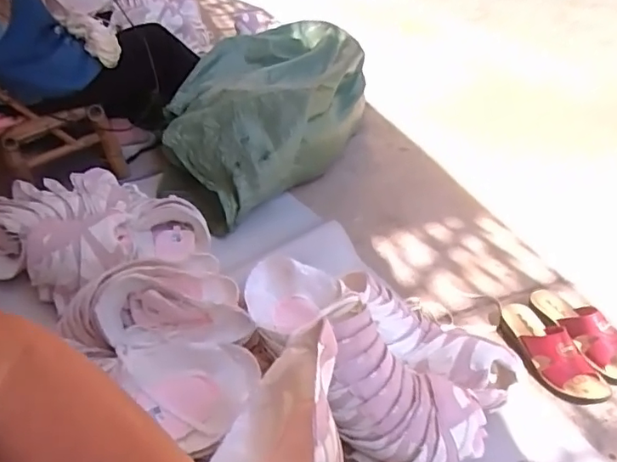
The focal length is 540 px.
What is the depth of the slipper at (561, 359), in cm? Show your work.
Edges: (509, 303), (589, 404)
Real size parallel to the image plane ≈ 22.9 cm
Apparent size = √((589 - 509)² + (404 - 303)²) = 129 px
Depth = focal length · real size / apparent size = 540 · 22.9 / 129 = 95.9 cm
